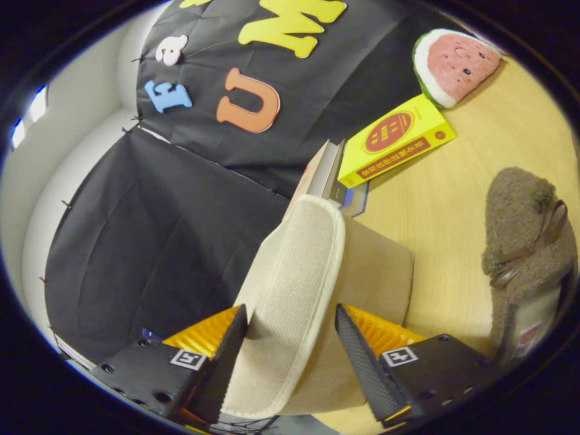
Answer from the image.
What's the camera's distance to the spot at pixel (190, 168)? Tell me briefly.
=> It's about 1.057 meters away.
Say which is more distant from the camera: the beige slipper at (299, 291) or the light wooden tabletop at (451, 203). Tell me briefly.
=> The light wooden tabletop, by depth.
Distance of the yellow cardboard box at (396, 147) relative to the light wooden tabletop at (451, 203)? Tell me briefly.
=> Approximately 0.162 meters.
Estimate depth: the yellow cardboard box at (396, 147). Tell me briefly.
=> Close to 0.299 meters.
